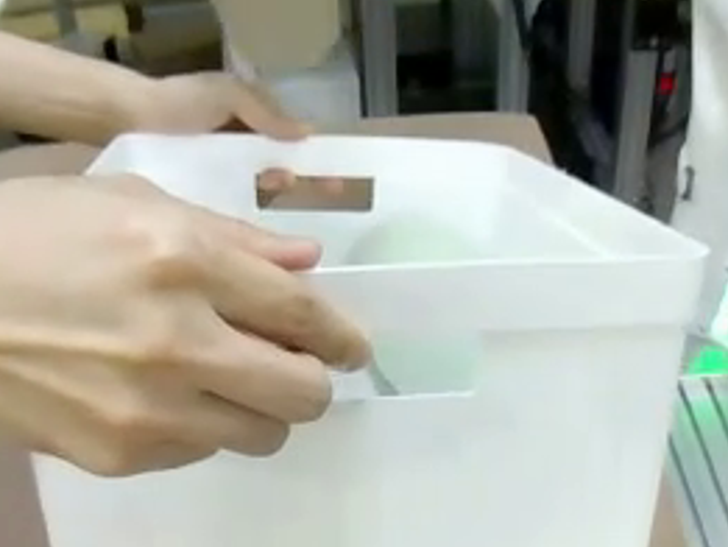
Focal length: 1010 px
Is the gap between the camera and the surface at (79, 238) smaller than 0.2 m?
No.

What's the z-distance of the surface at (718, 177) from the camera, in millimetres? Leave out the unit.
919

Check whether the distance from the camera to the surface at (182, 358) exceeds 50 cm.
No.

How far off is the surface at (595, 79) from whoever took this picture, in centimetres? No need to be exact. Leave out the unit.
250

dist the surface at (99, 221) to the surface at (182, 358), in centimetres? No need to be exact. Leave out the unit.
4

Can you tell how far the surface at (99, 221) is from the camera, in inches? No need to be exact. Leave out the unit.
10

